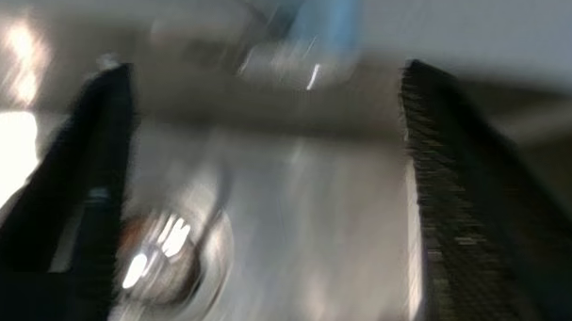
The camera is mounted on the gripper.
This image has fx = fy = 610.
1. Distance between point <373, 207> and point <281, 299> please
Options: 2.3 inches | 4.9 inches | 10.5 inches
4.9 inches
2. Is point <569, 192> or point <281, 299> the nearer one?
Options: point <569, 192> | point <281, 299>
point <569, 192>
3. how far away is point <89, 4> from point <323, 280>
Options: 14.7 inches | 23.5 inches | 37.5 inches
14.7 inches
